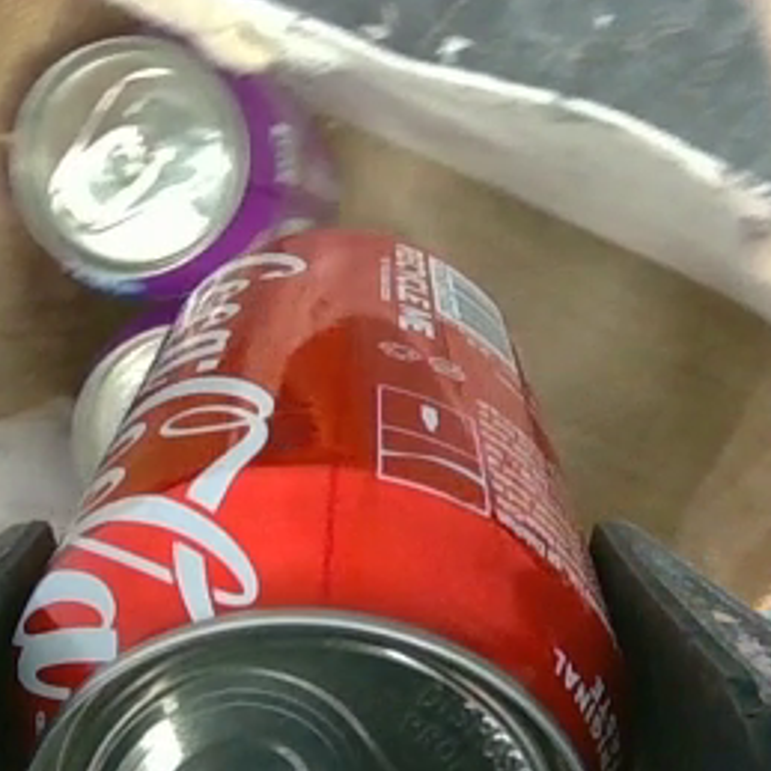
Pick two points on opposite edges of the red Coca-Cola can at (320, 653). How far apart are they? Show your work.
Actual size ≈ 5.9 cm
Endpoints: (16, 653), (617, 653)
Size in the image = 617 − 16 = 601 px
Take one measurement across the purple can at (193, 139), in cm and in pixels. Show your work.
Actual size ≈ 6.9 cm
Endpoints: (26, 227), (285, 92)
Size in the image = √((285 − 26)² + (227 − 92)²) = 292 px
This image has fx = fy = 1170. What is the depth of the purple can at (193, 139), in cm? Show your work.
Distance = focal length × actual size ÷ size in the image = 1170 × 6.9 ÷ 292 = 27.6 cm
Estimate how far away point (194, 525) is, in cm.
11.2
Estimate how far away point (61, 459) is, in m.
0.32
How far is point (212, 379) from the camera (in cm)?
13.9
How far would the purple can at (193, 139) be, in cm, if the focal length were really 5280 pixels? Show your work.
Distance = focal length × actual size ÷ size in the image = 5280 × 6.9 ÷ 292 = 124.8 cm
